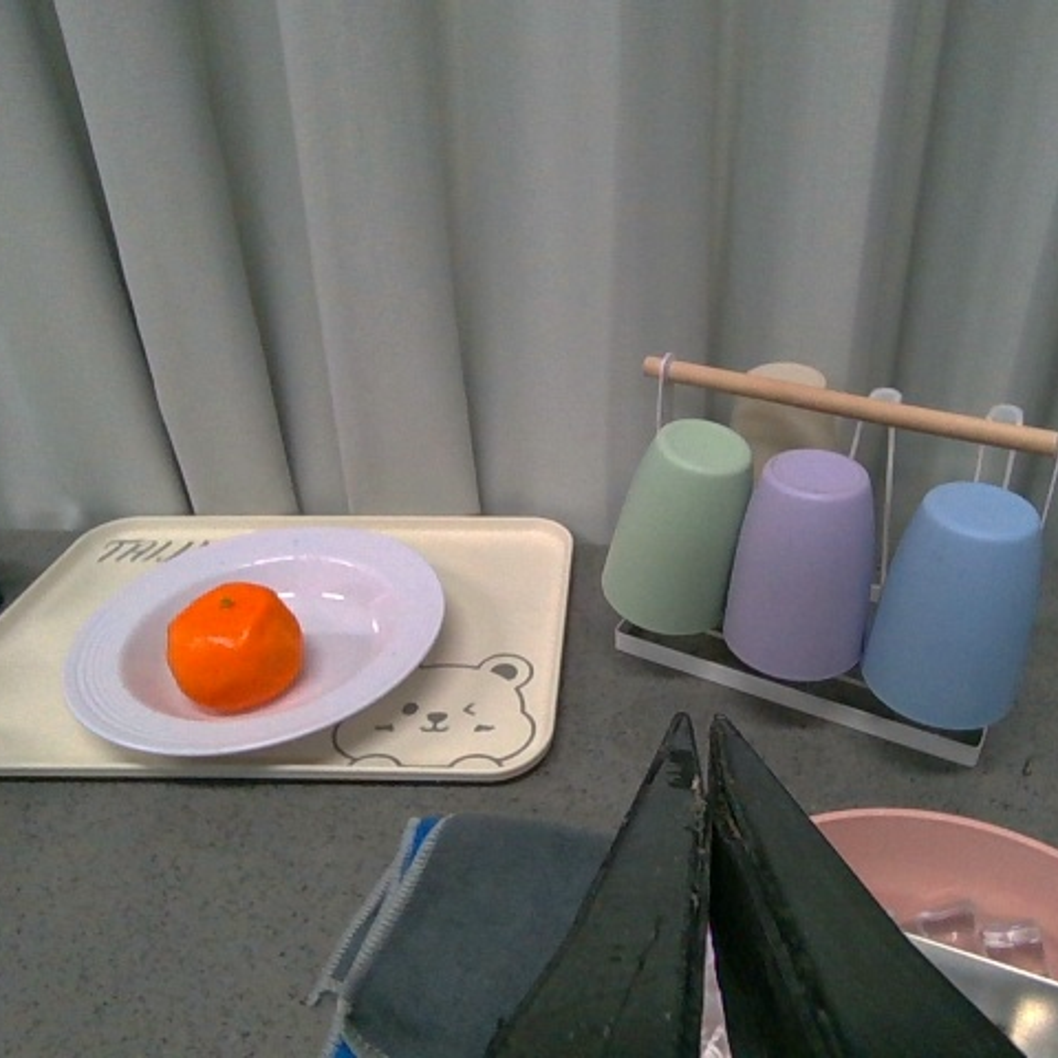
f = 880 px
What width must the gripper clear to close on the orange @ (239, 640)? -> 2.8 in.
